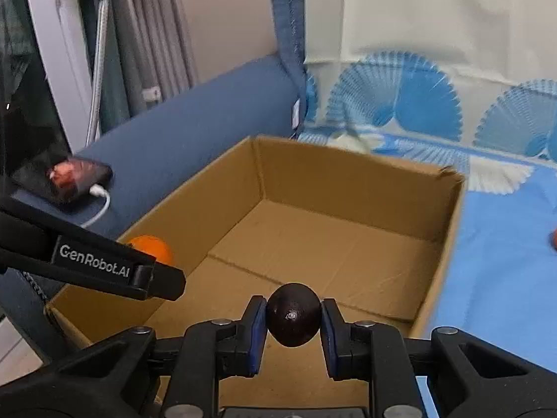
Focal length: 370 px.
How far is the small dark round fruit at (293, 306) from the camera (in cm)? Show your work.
Real size: about 2.3 cm
Opposite edges: (293, 283), (293, 347)
Size in pixels = 347 - 283 = 64 px
Distance = focal length * real size / size in pixels = 370 * 2.3 / 64 = 13.3 cm
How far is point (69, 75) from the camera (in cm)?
95.7
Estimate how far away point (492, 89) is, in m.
0.58
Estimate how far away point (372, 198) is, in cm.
45.3
